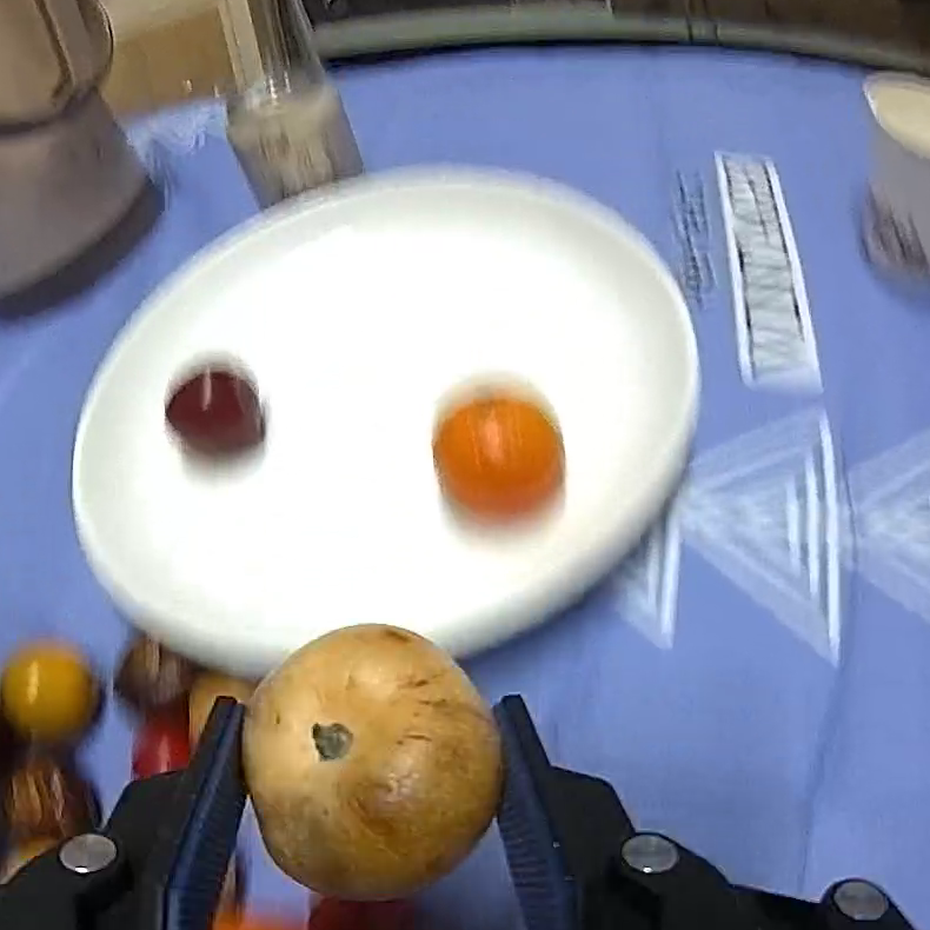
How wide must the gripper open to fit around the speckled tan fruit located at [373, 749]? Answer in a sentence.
It's about 3.8 cm across.
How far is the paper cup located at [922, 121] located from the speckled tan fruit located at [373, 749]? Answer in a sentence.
That's roughly 35.0 cm.
